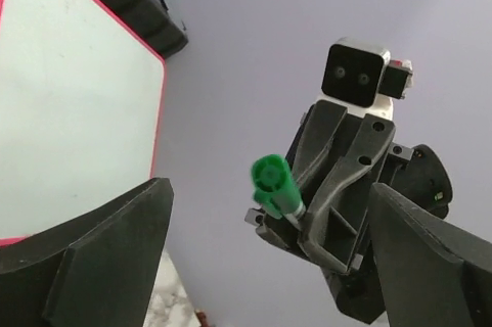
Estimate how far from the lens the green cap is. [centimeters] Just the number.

14.8

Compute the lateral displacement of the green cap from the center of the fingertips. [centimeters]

right: 0.5

